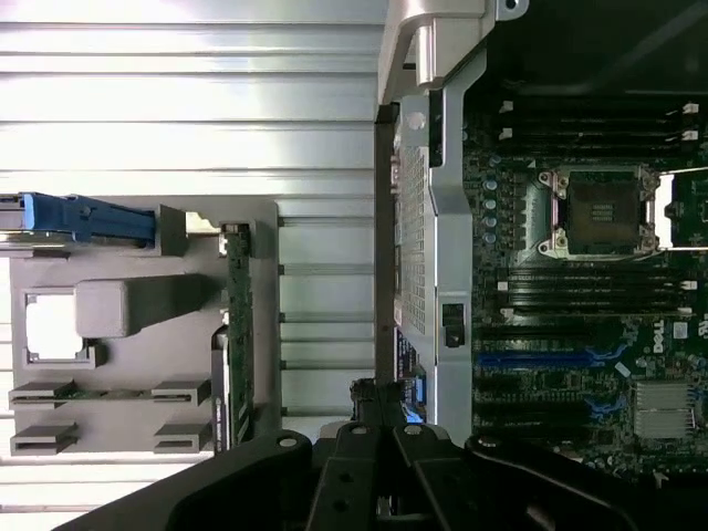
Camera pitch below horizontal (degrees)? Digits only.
89
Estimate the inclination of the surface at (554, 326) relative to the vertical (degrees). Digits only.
88
